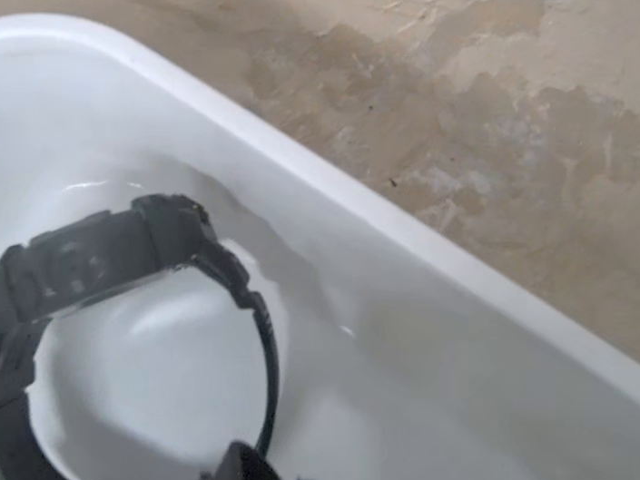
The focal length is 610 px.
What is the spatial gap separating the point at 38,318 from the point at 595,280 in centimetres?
14.8

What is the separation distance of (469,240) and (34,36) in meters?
0.129

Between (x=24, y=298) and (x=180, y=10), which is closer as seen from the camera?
(x=24, y=298)

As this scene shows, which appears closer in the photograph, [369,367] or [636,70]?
[369,367]

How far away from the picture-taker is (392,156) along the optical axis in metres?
0.192

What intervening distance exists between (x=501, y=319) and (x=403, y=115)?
0.092 metres

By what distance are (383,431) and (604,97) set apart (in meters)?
0.115

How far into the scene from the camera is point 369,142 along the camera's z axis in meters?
0.194

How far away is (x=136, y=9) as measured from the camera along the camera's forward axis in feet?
0.688

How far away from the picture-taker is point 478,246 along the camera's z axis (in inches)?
7.26

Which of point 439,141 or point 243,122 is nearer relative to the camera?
point 243,122

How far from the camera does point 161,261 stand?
0.146 m

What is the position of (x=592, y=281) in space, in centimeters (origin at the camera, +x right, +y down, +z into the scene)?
(7.4, 1.0, 18.1)

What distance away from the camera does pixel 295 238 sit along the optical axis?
15.7 cm

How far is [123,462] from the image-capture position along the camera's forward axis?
0.173m

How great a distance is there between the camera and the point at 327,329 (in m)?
0.178

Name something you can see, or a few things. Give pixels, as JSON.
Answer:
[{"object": "black watch", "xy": [35, 324]}]

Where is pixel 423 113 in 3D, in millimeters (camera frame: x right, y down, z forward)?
(32, -38, 195)
